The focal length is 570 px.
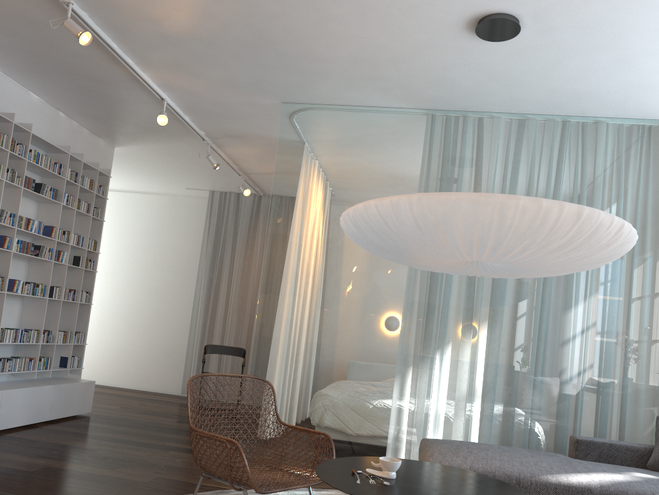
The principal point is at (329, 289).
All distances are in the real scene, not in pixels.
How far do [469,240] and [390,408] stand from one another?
196cm

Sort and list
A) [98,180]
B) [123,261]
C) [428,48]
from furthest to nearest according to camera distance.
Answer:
[123,261] → [98,180] → [428,48]

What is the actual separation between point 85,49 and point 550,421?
13.5ft

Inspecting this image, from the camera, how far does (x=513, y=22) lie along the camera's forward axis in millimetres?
3002

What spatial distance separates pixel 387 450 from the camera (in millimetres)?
4075

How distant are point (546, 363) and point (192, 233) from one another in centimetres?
543

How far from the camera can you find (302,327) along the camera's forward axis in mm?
4259

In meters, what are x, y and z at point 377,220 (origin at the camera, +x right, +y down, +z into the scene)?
(0.22, -0.32, 2.60)

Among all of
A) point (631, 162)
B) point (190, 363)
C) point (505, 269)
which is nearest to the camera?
point (505, 269)

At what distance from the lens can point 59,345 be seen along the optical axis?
542 centimetres

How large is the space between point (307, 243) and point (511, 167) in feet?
5.23

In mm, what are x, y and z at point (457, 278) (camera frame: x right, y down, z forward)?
(931, -89, 4125)

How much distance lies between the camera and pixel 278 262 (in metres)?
4.34

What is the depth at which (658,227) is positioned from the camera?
13.0 feet

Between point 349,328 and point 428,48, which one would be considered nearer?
point 428,48

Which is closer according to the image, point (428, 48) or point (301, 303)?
point (428, 48)

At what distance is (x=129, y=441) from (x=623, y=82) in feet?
14.4

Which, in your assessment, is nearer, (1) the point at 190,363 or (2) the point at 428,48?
(2) the point at 428,48

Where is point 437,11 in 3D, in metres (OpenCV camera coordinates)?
(0.58, -1.49, 3.04)

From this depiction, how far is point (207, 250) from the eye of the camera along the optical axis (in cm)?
754

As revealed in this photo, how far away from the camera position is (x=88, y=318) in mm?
5616

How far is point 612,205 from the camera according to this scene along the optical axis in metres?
4.01

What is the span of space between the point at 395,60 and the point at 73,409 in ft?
13.6
